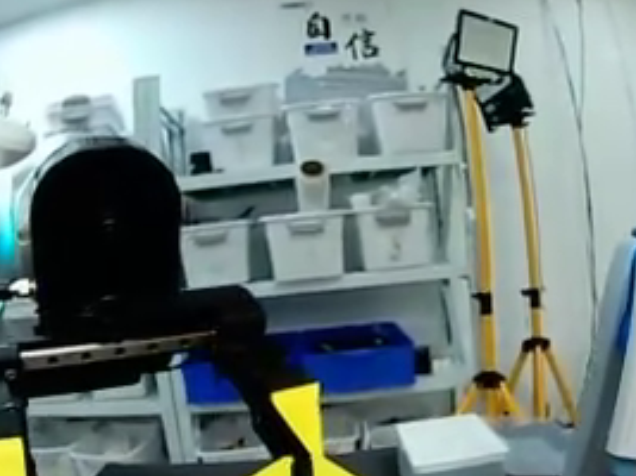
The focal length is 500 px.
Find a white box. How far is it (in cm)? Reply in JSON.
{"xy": [303, 239], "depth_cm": 172.6}
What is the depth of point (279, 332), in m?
2.387
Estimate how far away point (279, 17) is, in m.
2.284
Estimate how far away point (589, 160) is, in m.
2.301
